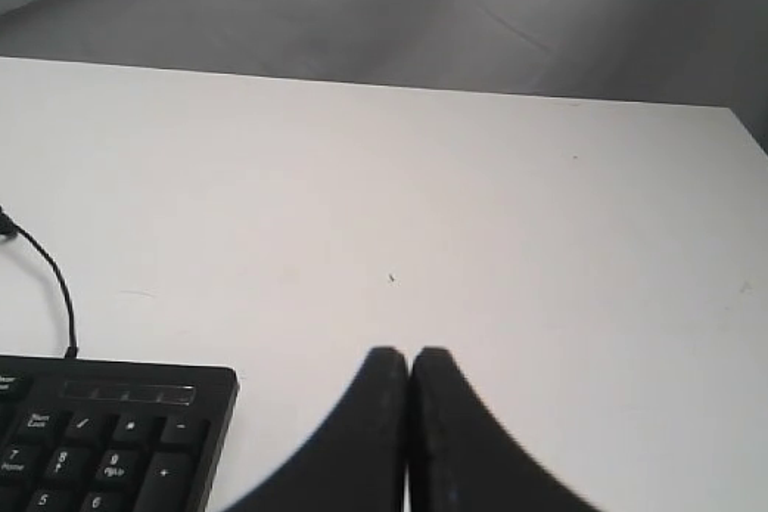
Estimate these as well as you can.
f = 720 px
1. In the wrist camera, up or down from the end effector centerline, how far is the keyboard at (71, 464)?
down by 4.3 in
2. State whether the keyboard at (71, 464) appears left or right of the gripper.
left
3. By how much should the gripper move forward to bring its tips level with the keyboard at (71, 464)?
5.4 in
